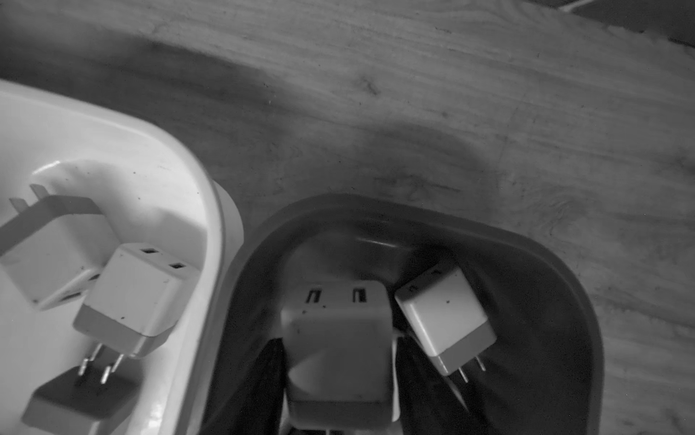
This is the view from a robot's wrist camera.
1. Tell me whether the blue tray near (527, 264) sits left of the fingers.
Nope
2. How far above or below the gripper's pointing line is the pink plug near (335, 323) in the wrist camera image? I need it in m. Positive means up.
+0.022
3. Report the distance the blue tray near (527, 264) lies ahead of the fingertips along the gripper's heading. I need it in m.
0.029
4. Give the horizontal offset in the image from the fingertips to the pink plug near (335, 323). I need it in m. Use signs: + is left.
+0.002
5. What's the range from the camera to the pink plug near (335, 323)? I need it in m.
0.080
